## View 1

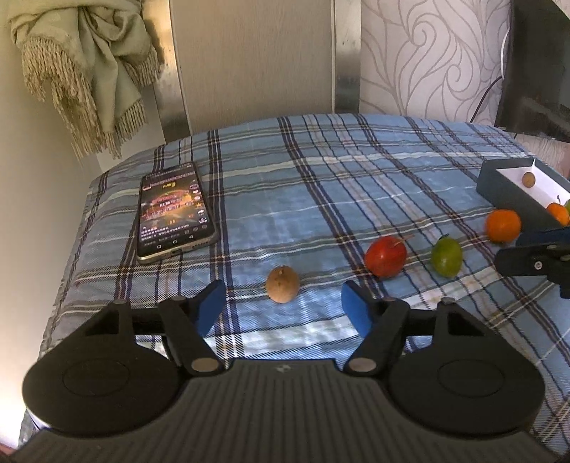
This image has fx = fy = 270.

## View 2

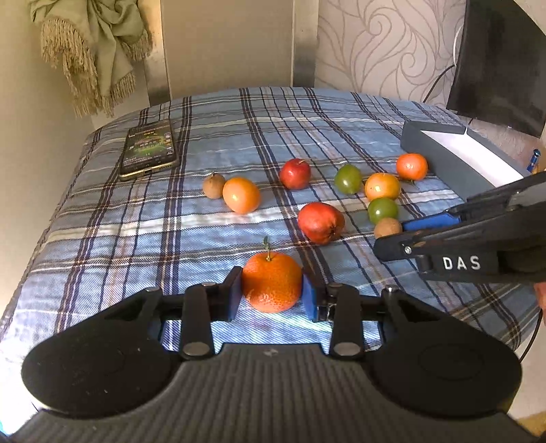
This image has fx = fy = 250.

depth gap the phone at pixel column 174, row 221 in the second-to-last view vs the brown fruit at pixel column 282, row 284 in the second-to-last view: 73 millimeters
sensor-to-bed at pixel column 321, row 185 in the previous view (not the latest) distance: 287 millimeters
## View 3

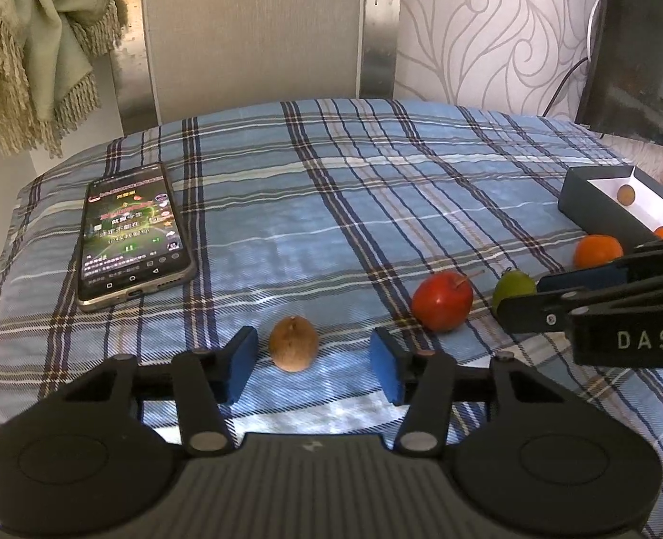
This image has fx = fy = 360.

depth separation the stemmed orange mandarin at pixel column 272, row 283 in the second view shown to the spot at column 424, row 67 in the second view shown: 458 millimeters
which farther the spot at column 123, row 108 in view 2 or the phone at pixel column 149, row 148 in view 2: the spot at column 123, row 108 in view 2
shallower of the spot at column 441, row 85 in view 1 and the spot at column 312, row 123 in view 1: the spot at column 312, row 123 in view 1
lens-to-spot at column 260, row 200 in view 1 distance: 272 millimeters
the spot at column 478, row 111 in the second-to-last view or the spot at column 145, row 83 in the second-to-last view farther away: the spot at column 478, row 111 in the second-to-last view
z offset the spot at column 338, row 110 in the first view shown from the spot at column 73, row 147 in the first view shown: 158 millimeters
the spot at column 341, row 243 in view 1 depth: 219 millimeters
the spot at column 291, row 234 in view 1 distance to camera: 230 millimeters
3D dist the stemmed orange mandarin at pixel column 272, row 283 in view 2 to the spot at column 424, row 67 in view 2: 820 millimeters
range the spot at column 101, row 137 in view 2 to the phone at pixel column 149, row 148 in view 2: 174 millimeters
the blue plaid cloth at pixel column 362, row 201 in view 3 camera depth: 265 millimeters
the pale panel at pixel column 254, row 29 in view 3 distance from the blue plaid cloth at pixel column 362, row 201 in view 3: 302 millimeters
